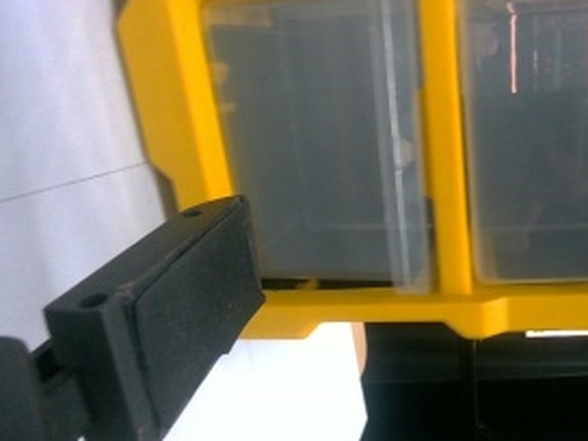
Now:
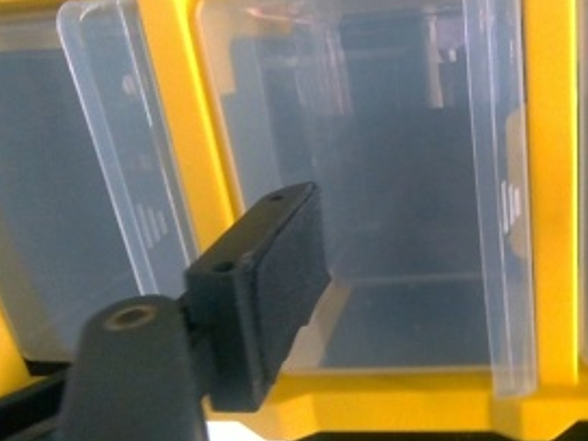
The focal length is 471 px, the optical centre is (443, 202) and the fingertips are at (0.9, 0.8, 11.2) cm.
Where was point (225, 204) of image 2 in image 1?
[458, 149]
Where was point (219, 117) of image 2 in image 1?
[463, 79]
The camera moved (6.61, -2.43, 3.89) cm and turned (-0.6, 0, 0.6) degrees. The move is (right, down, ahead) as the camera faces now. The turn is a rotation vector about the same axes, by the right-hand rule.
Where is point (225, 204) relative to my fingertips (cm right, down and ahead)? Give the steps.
In image 1: (458, 149)
Lens distortion: small
With the camera's turn undone = (458, 149) rotated by (0.6, 0, -0.6) degrees = (457, 144)
Disparity in x = 457 − 225 = 232 px
Pixels from centre = 457 − 443 = 14 px
Depth = (focal length × move right − pixels from centre × move ahead) / disparity = (471 × 6.61 − 14 × 3.89) / 232 = (3113.31 − 54.46) / 232 = 3058.85 / 232 = 13.2 cm
Right of the camera = (x − centre x) × depth / focal length = (225 − 443) × 13.2 / 471 = -6.1 cm
Down from the camera = (y − centre y) × depth / focal length = (204 − 202) × 13.2 / 471 = 0.1 cm
From the fingertips = (right, down, depth) − fingertips = (-6.1, 0.1, 13.2) − (0.9, 0.8, 11.2) = (-7.0, -0.7, 2.0) cm
Between the fingers? no
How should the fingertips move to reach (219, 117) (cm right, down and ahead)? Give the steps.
In image 1: (463, 79)
Lens distortion: small
With the camera's turn undone = (463, 79) rotated by (0.6, 0, -0.6) degrees = (462, 74)
Disparity in x = 462 − 219 = 243 px
Pixels from centre = 462 − 443 = 19 px
Depth = (focal length × move right − pixels from centre × move ahead) / disparity = (471 × 6.61 − 19 × 3.89) / 243 = (3113.31 − 73.91) / 243 = 3039.4 / 243 = 12.5 cm
Right of the camera = (x − centre x) × depth / focal length = (219 − 443) × 12.5 / 471 = -5.9 cm
Down from the camera = (y − centre y) × depth / focal length = (117 − 202) × 12.5 / 471 = -2.3 cm
From the fingertips = (right, down, depth) − fingertips = (-5.9, -2.3, 12.5) − (0.9, 0.8, 11.2) = (-6.8, -3.1, 1.3) cm
Between the fingers? no
